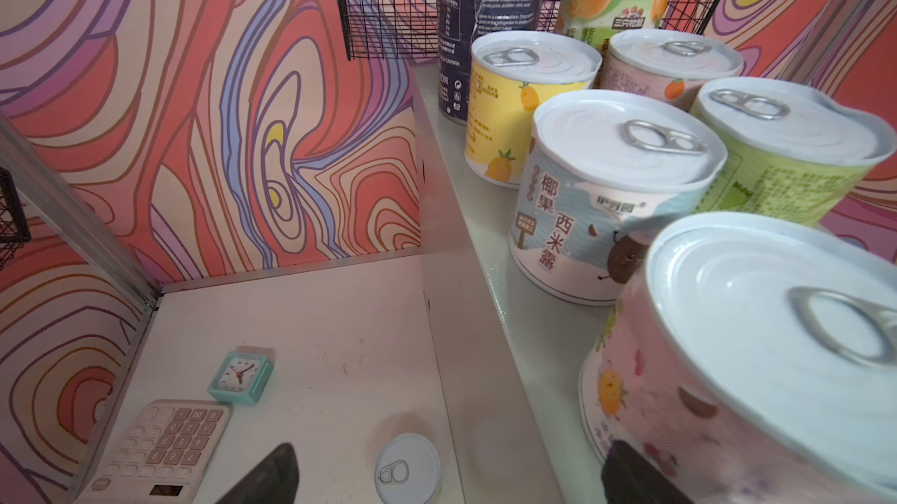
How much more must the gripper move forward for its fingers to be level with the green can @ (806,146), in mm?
84 mm

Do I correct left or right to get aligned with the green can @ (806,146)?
right

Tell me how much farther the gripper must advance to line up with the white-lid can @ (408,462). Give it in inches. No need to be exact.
7 in

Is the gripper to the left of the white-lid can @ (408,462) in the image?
no

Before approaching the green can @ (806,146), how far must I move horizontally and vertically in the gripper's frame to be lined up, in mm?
152 mm right / 70 mm up

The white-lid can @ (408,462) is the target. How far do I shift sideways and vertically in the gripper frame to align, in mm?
43 mm left / 259 mm down

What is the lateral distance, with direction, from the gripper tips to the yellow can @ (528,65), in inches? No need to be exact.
2 in right

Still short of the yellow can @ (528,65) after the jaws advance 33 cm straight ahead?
no

